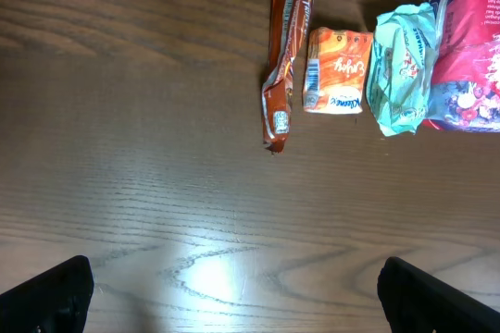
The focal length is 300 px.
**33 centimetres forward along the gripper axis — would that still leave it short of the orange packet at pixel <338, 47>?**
no

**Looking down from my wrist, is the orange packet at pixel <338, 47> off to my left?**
no

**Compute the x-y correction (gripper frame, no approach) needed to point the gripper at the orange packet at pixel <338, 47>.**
9.0 centimetres right, 5.1 centimetres up

